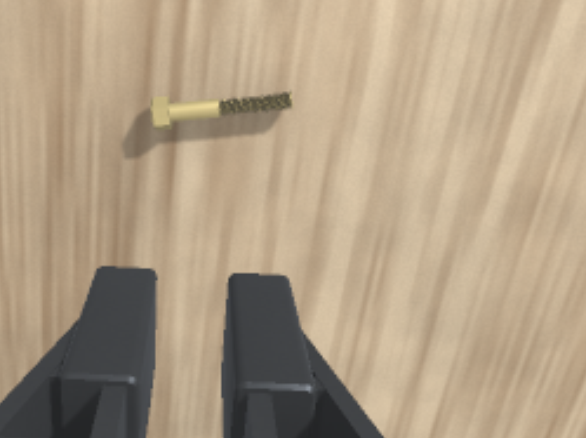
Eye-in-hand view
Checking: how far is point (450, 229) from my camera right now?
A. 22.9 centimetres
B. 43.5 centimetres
A. 22.9 centimetres
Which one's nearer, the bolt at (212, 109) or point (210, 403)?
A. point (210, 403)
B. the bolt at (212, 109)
B. the bolt at (212, 109)
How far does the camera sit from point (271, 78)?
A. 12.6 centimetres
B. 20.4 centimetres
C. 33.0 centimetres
B. 20.4 centimetres
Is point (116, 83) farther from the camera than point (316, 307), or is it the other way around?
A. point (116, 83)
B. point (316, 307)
B. point (316, 307)
